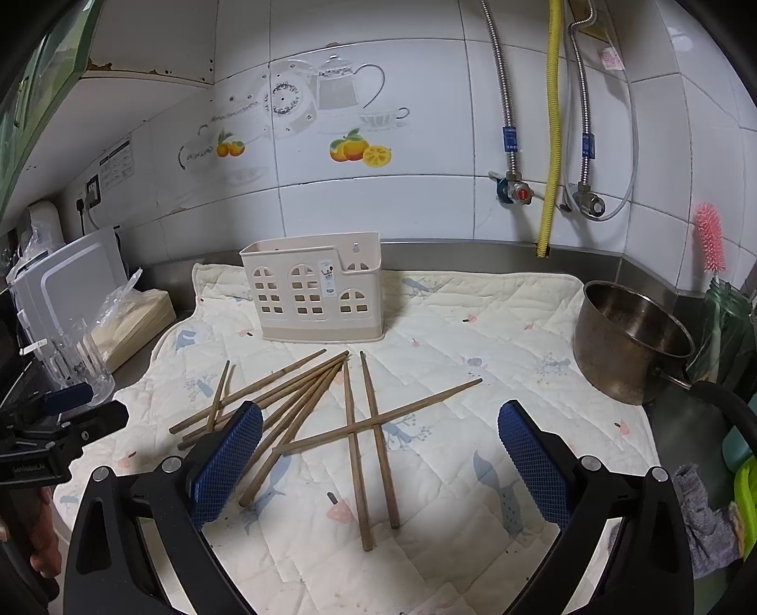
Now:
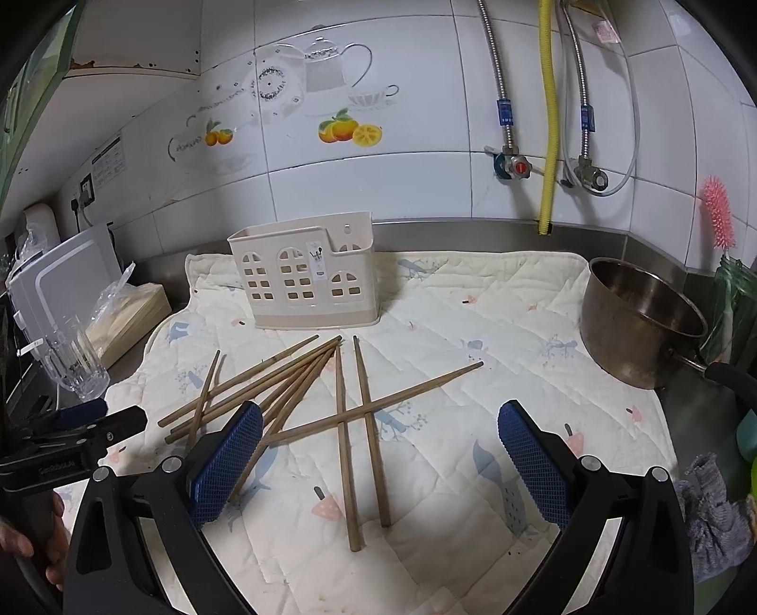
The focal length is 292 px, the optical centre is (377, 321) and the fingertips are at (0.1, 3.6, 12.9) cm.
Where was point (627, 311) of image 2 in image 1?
[617, 334]
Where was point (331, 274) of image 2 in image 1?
[340, 291]
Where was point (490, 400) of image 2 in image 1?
[489, 414]
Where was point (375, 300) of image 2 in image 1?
[381, 317]
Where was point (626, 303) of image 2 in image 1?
[617, 324]
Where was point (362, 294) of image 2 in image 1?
[369, 311]
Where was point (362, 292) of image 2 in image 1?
[369, 309]
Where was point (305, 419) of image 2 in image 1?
[316, 430]
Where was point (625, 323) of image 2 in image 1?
[615, 344]
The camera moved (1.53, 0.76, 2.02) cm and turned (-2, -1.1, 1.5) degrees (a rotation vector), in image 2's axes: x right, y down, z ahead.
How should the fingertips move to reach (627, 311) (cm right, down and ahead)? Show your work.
Same point in image 1: (617, 334)
Lens distortion: too large to triangulate
Depth ~ 21.1 cm
Right of the camera ~ 24.8 cm
Down from the camera ~ -1.0 cm
Offset = (right, down, depth) - fingertips = (24.8, -1.0, 21.1) - (0.1, 3.6, 12.9) = (24.7, -4.6, 8.2) cm
Between the fingers? no
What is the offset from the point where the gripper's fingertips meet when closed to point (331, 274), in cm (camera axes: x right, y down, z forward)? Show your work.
Same point in image 1: (340, 291)
Lens distortion: small
Corrected for the turn = (340, 291) rotated by (2, 1.1, -1.5) degrees = (345, 282)
Disparity in x = 345 - 331 = 14 px
Pixels from centre = 345 - 377 = -32 px
Depth = (focal length * move right - pixels from centre * move ahead) / disparity = (292 * 1.53 - (-32) * 2.02) / 14 = (446.76 - (-64.64)) / 14 = 511.4 / 14 = 36.5 cm
Right of the camera ~ -5.9 cm
Down from the camera ~ -6.1 cm
Offset = (right, down, depth) - fingertips = (-5.9, -6.1, 36.5) - (0.1, 3.6, 12.9) = (-6.0, -9.7, 23.6) cm
Between the fingers? no
